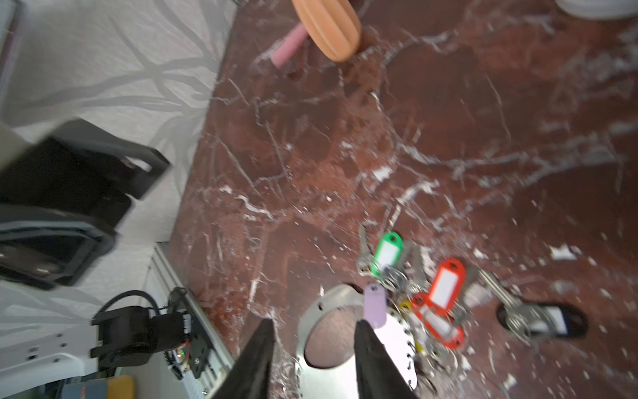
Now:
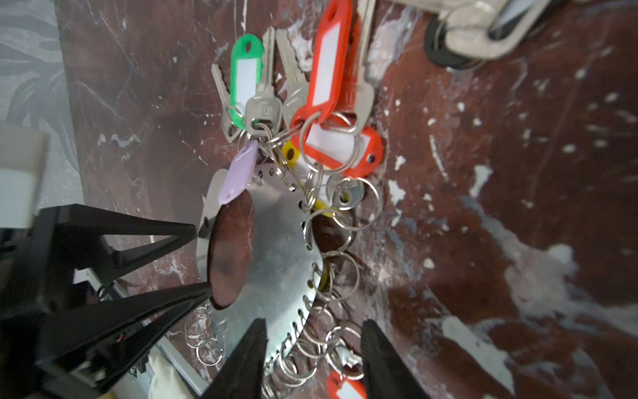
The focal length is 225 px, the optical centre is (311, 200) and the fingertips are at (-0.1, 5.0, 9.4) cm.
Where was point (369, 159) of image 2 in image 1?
[456, 341]
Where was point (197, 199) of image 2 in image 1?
[315, 286]
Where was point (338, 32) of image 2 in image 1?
[456, 279]
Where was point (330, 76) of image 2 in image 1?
[447, 296]
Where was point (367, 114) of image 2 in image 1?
[458, 319]
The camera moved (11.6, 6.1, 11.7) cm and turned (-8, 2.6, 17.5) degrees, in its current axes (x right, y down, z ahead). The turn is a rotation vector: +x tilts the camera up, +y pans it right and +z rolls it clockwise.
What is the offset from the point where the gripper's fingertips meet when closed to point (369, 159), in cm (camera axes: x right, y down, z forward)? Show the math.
Same point in image 1: (456, 341)
Lens distortion: small, but non-square pixels can throw off triangulation
Estimated depth ≈ 9.6 cm
Right of the camera = (x − centre x) × depth ÷ focal length = (369 − 311) × 9.6 ÷ 225 = 2.5 cm
Down from the camera = (y − centre y) × depth ÷ focal length = (159 − 200) × 9.6 ÷ 225 = -1.7 cm
Offset = (right, down, depth) − fingertips = (2.5, -1.7, 9.6) − (-0.1, 5.0, 9.4) = (2.6, -6.7, 0.2) cm
Is that point where the fingertips would close? no
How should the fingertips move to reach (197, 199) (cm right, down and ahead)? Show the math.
Same point in image 1: (315, 286)
Lens distortion: small
With the camera's turn undone = (315, 286) rotated by (8, -2.6, -17.5) degrees = (325, 249)
Shift in x = 325 − 197 = 128 px
Pixels from centre = 325 − 311 = 14 px
Depth = (focal length × move right − pixels from centre × move ahead) ÷ shift = (225 × 11.6 − 14 × 11.7) ÷ 128 = (2610 − 163.8) ÷ 128 = 2446.2 ÷ 128 = 19.1 cm
Right of the camera = (x − centre x) × depth ÷ focal length = (197 − 311) × 19.1 ÷ 225 = -9.7 cm
Down from the camera = (y − centre y) × depth ÷ focal length = (199 − 200) × 19.1 ÷ 225 = -0.1 cm
Offset = (right, down, depth) − fingertips = (-9.7, -0.1, 19.1) − (-0.1, 5.0, 9.4) = (-9.6, -5.1, 9.7) cm
Is that point where the fingertips would close? no
